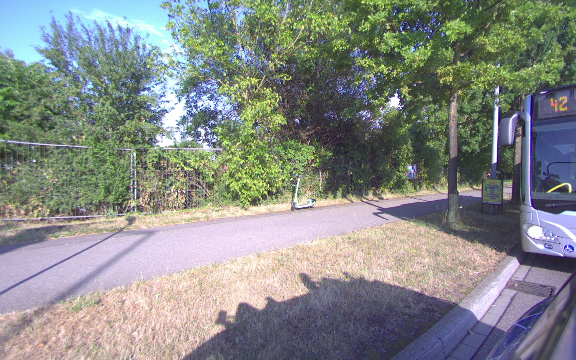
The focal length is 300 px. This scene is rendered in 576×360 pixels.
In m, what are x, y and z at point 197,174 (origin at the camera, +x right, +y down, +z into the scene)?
(-2.66, -0.05, 9.17)

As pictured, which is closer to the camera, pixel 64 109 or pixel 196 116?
pixel 64 109

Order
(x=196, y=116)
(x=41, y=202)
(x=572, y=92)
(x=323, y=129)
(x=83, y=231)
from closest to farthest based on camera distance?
(x=572, y=92) → (x=83, y=231) → (x=41, y=202) → (x=196, y=116) → (x=323, y=129)

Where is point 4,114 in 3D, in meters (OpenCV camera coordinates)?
(-7.19, -1.55, 7.65)

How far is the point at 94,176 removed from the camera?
7.71 metres

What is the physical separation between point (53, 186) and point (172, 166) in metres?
2.97

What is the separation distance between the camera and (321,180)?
11740 millimetres

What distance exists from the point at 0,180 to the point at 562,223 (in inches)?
463

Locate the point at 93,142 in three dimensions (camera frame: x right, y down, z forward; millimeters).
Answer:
(-5019, -858, 7843)

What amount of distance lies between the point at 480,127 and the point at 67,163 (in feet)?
50.0

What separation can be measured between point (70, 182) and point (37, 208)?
0.93m

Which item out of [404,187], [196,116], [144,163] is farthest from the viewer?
[404,187]

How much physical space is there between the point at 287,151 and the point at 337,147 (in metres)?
4.03

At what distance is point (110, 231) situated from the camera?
19.8ft

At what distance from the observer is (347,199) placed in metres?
12.5

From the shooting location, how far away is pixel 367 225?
7.48 metres

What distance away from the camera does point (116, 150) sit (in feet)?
26.6

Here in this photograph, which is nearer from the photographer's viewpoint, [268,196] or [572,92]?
[572,92]

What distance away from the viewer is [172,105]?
9526mm

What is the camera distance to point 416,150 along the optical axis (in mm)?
19171

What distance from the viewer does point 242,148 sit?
29.9ft

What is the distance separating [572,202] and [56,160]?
10537mm

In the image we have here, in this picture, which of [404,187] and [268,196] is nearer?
[268,196]
